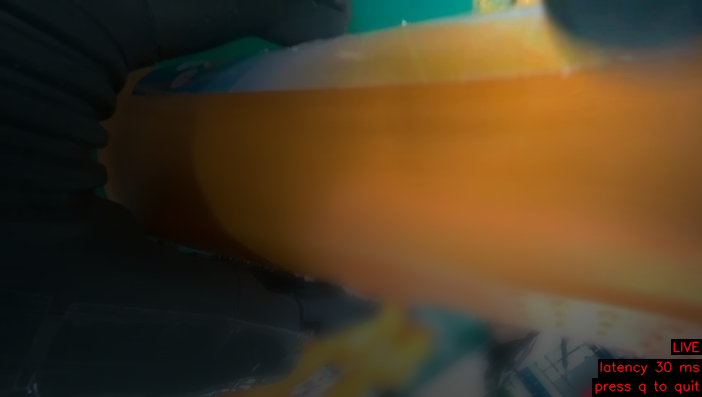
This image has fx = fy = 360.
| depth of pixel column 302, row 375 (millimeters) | 342 |
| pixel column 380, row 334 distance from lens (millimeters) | 359 |
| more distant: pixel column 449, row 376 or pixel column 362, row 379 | pixel column 449, row 376 |
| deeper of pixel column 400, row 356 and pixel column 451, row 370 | pixel column 451, row 370 |
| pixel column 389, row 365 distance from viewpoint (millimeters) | 426 |
